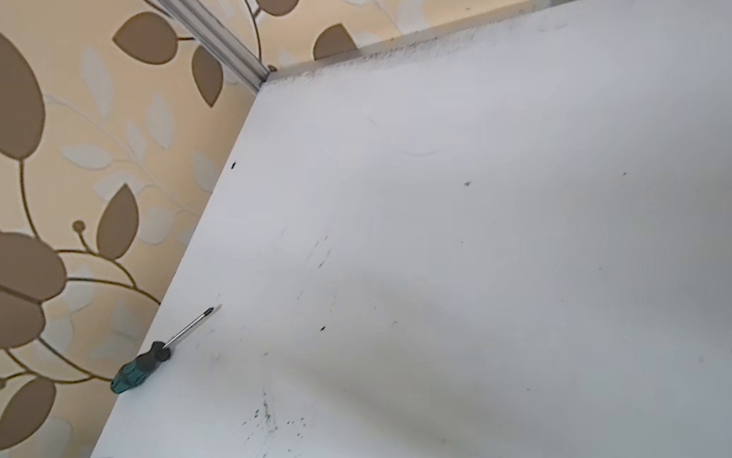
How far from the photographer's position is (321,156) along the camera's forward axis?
60.6 cm

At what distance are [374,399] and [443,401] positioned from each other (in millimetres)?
65

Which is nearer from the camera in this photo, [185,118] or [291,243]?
[291,243]

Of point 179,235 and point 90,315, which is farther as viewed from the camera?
point 179,235

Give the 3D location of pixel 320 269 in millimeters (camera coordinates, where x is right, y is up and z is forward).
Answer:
(-50, -44, 508)

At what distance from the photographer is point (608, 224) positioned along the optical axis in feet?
1.137

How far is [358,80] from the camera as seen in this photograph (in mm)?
633

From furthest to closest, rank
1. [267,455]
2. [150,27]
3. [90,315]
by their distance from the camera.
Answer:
[150,27] → [90,315] → [267,455]

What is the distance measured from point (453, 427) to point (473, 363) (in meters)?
0.047

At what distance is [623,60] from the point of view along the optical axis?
0.405m

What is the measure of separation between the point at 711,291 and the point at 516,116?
211 mm

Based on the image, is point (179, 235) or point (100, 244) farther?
point (179, 235)

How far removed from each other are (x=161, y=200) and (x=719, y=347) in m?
0.734

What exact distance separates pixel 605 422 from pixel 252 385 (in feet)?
1.112

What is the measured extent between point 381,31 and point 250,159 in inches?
9.83

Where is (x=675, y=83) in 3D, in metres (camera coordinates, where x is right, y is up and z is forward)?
(0.219, 0.094, 0.368)

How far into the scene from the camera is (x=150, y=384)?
24.03 inches

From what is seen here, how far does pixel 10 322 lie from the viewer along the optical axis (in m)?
0.617

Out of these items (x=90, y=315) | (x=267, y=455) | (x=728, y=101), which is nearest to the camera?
(x=728, y=101)

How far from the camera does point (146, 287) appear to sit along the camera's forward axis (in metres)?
0.753

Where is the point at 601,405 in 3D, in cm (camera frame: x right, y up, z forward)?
(14.4, -10.3, 29.2)

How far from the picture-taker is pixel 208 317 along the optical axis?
1.971 ft

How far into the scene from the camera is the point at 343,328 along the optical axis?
0.448 meters
